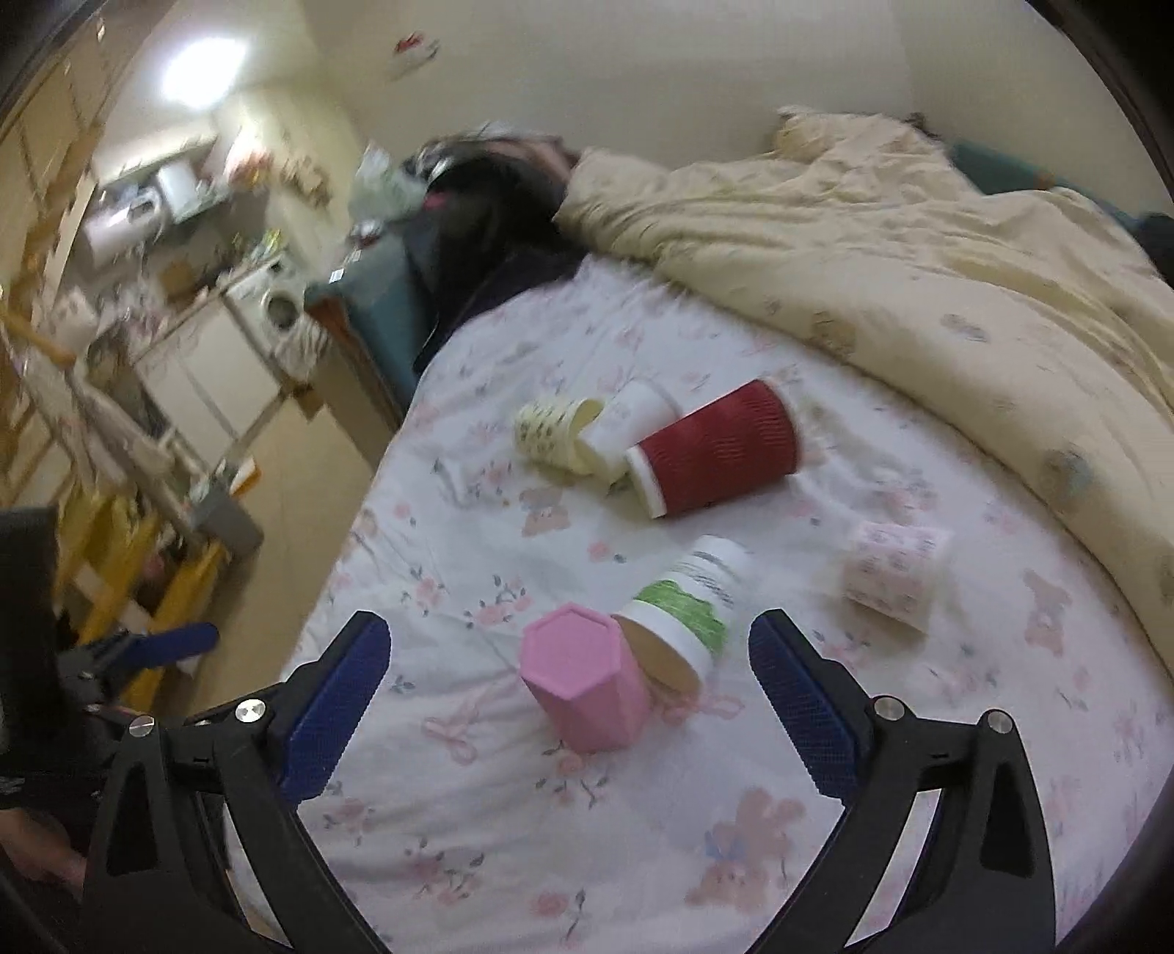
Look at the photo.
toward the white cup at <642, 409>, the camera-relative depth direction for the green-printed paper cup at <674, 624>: farther
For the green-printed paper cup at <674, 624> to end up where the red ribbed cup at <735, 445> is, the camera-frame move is 6.7cm right, 10.4cm up and 8.8cm forward.
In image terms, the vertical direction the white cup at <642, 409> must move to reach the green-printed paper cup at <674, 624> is down.
